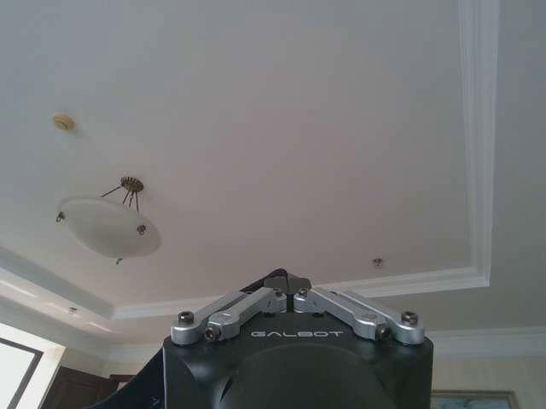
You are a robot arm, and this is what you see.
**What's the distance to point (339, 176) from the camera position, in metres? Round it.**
Looks like 1.90 metres.

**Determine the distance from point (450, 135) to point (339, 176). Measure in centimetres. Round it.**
I get 59 centimetres.

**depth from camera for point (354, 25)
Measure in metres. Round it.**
About 1.27 metres from the camera.

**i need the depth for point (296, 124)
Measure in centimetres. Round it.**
Roughly 165 centimetres.

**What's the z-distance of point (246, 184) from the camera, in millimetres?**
The camera is 2021 millimetres from point (246, 184).

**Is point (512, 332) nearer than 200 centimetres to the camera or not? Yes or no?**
No.

